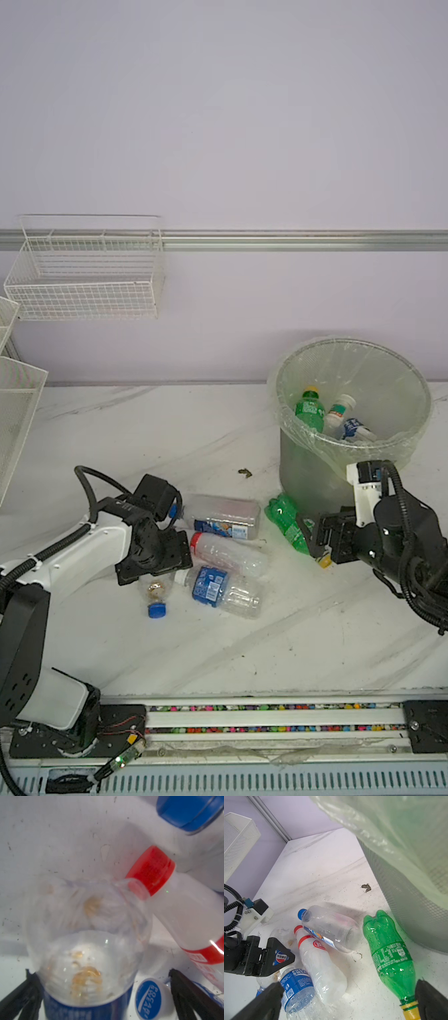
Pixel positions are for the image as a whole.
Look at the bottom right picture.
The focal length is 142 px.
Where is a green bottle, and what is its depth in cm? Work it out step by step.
Location: (390, 956)
Edge pixels: (377, 973), (411, 959)
Span in the image = √((411 - 377)² + (973 - 959)²) = 37 px
True span ≈ 5.6 cm
Distance from the camera = focal length × true span / span in the image = 142 × 5.6 / 37 = 21.5 cm
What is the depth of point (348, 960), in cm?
30.7
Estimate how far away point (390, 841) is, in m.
0.07
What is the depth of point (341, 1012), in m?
0.27
